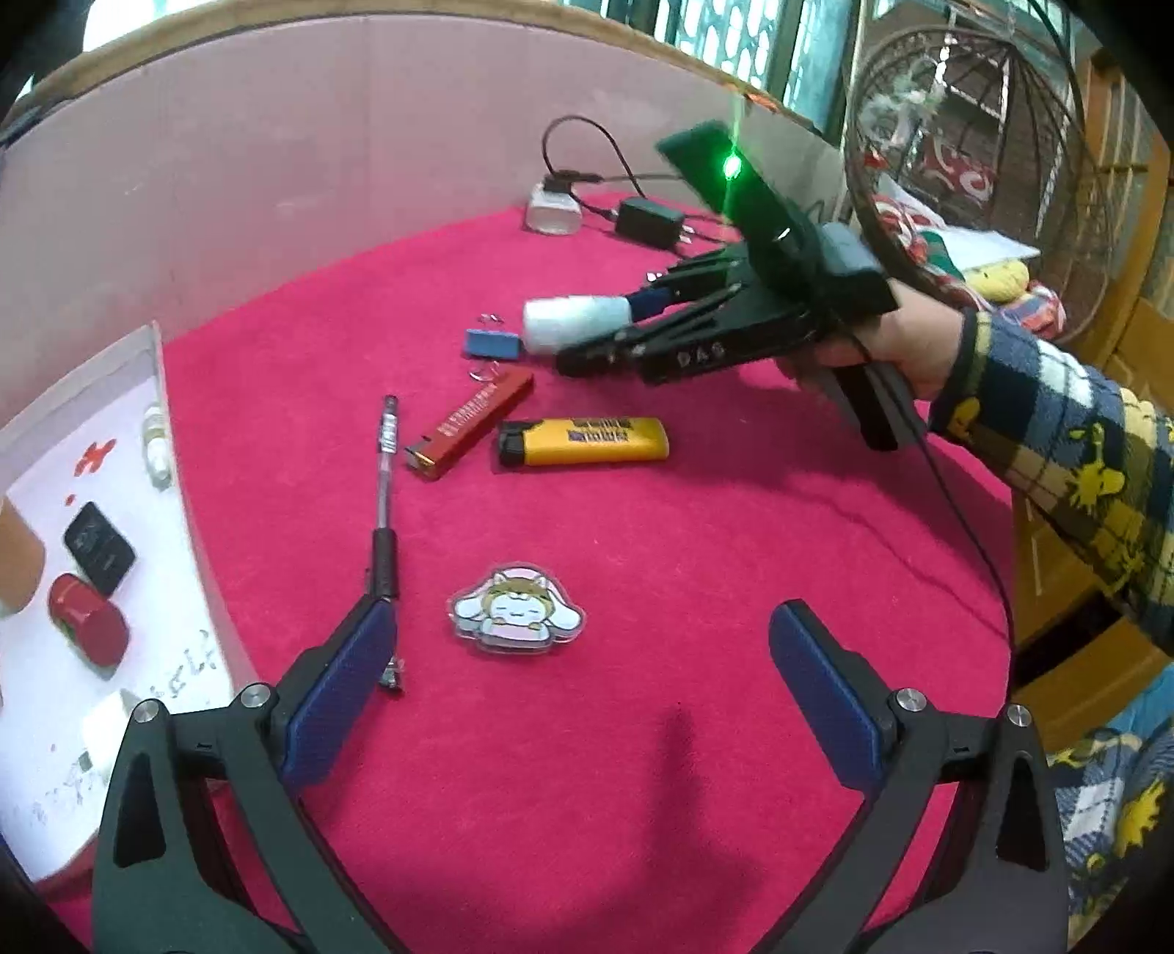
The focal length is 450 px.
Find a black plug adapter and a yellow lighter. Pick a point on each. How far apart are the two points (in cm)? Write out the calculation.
Black plug adapter: pixel (642, 220), depth ≈ 40.7 cm
Yellow lighter: pixel (544, 442), depth ≈ 19.9 cm
Offset across the image ≈ 26.3 cm
Depth offset = 40.7 − 19.9 = 20.8 cm
Total distance = √(offset across the image² + depth offset²) = √(26.3² + 20.8²) = 33.5 cm
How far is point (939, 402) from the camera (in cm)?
18.5
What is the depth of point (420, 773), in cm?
11.5
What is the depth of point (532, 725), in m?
0.132
